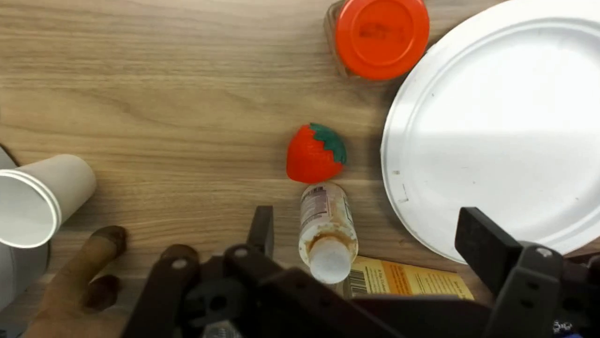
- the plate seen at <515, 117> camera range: 27 cm
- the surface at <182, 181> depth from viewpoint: 31 cm
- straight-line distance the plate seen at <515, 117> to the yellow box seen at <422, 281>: 16 cm
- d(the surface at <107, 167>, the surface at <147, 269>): 11 cm
